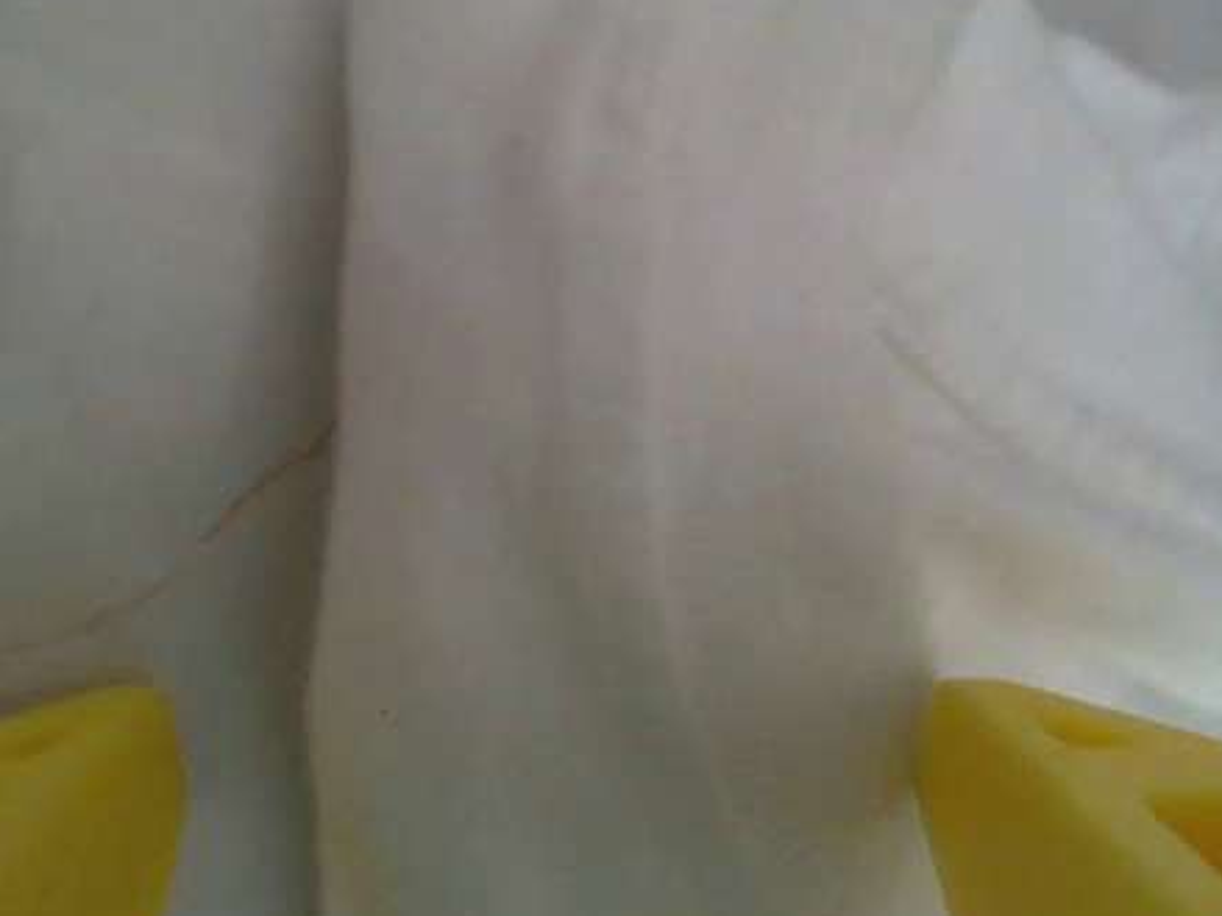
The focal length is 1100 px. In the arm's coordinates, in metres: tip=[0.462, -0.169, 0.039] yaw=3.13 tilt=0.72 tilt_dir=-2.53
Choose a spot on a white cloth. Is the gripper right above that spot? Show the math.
White cloth: at (825, 346)
Spot straight below the gripper: (551, 737)
Gap right in the picture ≈ 0.026 m
Gap up in the picture ≈ 0.032 m
Picture right, in the arm's axes = (cos(yaw), sin(yaw)) = (cos(3.13), sin(3.13)) = (-1.000, 0.012)
Picture up, in the arm's axes = (-sin(yaw), cos(yaw)) = (-0.012, -1.000)
Move = gap right · picture right + gap up · picture up = 0.026 · (-1.000, 0.012) + 0.032 · (-0.012, -1.000) = (-0.026, -0.032) m
Goal = tip + move = (0.462, -0.169) + (-0.026, -0.032) = (0.436, -0.201) m
Length of the move = √((-0.026)² + (-0.032)²) = 0.041 m
Lined up (within 0.02 m)? 0.041 ≥ 0.02, so no
